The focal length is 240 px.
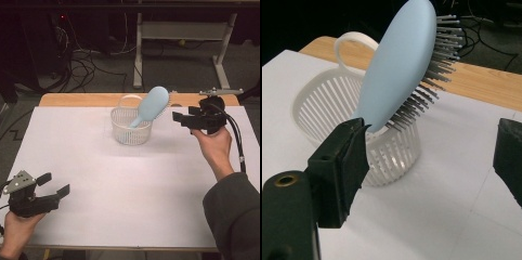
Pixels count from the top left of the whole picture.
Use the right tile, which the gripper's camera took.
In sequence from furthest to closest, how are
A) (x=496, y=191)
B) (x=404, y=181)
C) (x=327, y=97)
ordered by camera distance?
(x=327, y=97) > (x=404, y=181) > (x=496, y=191)

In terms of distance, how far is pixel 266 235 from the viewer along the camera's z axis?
0.051 metres

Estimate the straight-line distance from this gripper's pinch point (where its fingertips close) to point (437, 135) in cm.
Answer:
19.7

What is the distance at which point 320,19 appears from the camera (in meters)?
1.348

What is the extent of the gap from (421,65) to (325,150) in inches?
3.32

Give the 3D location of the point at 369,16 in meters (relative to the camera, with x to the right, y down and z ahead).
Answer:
(-0.129, -0.673, 1.409)

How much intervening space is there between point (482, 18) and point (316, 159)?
6.373 feet

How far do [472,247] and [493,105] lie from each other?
0.186 metres

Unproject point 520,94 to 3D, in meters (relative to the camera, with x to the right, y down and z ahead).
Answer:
(0.193, -0.053, 0.338)

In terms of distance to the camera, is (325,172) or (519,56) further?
(519,56)

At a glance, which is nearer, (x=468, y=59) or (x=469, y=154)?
(x=469, y=154)

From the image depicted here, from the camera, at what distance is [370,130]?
19.8 cm

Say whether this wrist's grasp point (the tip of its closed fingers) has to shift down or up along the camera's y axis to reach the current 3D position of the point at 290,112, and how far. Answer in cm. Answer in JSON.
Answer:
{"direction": "up", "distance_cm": 2.5}

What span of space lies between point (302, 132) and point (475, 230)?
19.1 cm

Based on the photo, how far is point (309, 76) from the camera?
18.45 inches

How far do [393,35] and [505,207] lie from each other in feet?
0.635

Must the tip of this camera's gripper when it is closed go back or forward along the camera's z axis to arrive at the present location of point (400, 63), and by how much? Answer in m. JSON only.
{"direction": "forward", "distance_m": 0.036}

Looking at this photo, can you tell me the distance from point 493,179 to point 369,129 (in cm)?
14.9

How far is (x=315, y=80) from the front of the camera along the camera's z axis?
28.8 centimetres

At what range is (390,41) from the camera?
0.167 meters

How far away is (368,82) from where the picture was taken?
0.626 ft

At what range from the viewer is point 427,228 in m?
0.235

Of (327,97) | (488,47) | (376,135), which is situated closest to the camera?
(376,135)

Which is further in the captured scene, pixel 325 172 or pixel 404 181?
pixel 404 181

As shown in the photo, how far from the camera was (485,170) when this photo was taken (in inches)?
10.13

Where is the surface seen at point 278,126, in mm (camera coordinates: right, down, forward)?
(-181, -6, 394)

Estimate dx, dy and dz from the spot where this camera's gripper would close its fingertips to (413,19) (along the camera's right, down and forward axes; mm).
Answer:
(-5, -76, 36)
